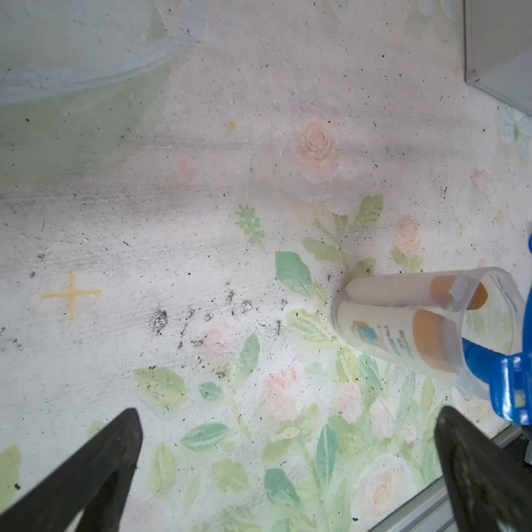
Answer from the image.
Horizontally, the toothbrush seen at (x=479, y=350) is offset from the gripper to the right.
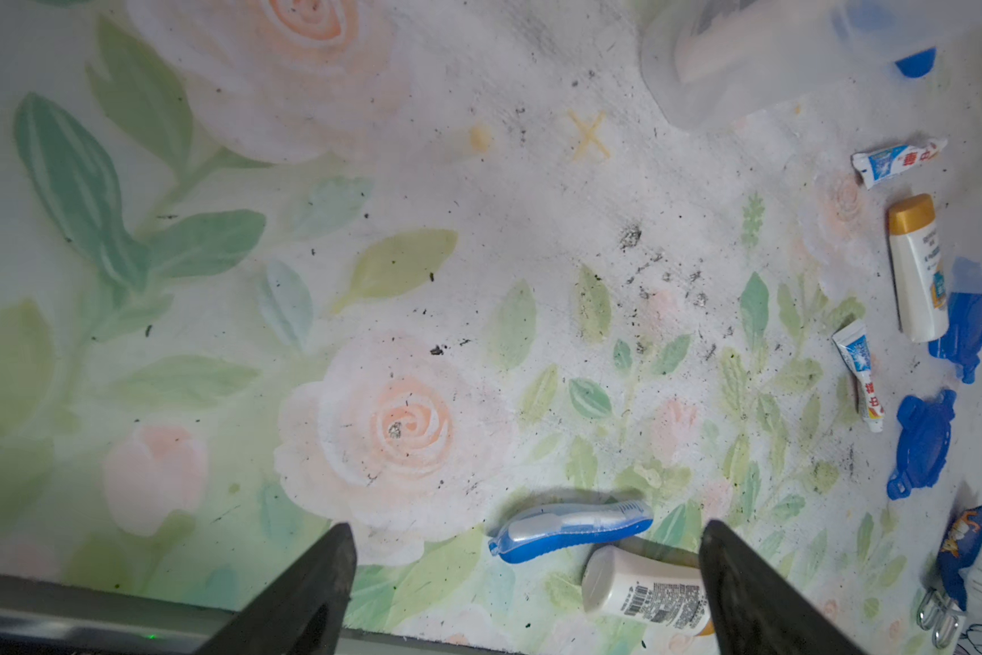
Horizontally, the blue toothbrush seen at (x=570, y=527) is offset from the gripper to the right.
